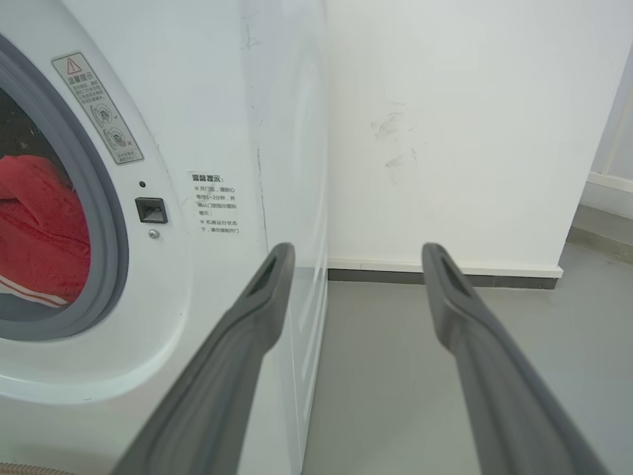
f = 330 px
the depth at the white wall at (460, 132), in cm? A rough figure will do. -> approx. 79 centimetres
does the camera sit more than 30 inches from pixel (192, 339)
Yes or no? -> no
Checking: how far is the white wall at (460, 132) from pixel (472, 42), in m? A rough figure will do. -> approx. 0.20 metres
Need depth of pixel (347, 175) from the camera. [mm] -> approx. 898 millimetres
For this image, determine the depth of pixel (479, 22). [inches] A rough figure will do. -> approx. 27 inches
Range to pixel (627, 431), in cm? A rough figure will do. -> approx. 53 centimetres
